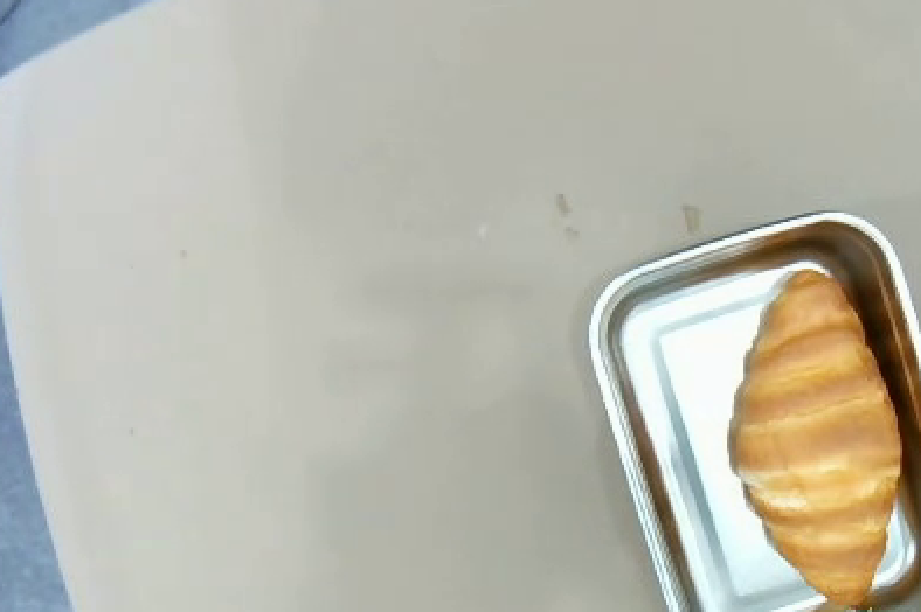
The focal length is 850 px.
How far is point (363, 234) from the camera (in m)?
0.378
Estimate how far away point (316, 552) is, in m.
0.393
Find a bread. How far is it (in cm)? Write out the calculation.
Pixel: (812, 440)
Edges: (792, 565), (846, 297)
Apparent size = sqrt((846 - 792)^2 + (565 - 297)^2) = 273 px
True size ≈ 11.6 cm
Depth = focal length * true size / apparent size = 850 * 11.6 / 273 = 36.1 cm
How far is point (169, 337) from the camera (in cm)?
38.8
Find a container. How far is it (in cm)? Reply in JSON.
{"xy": [679, 318], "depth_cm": 36.8}
